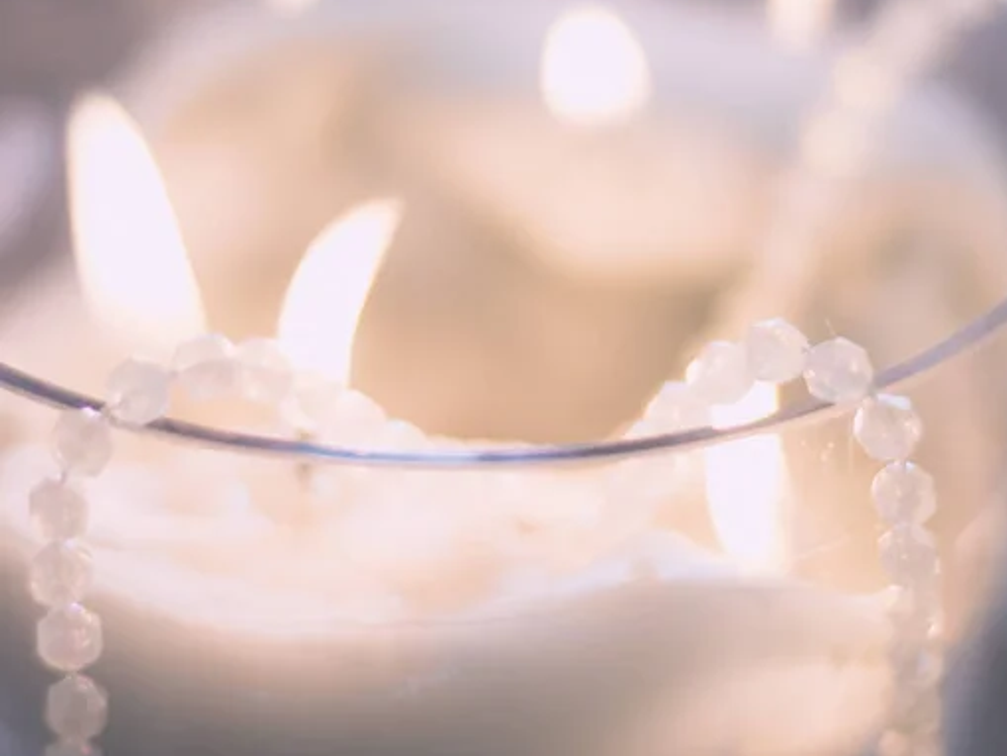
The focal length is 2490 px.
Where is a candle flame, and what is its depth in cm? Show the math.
Pixel: (127, 232)
Endpoints: (88, 95), (163, 353)
Span in the image = √((163 − 88)² + (353 − 95)²) = 269 px
Actual span ≈ 2.5 cm
Depth = focal length × actual span ÷ span in the image = 2490 × 2.5 ÷ 269 = 23.1 cm
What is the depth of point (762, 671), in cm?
18.0
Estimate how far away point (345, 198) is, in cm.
24.5
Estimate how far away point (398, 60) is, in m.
0.255
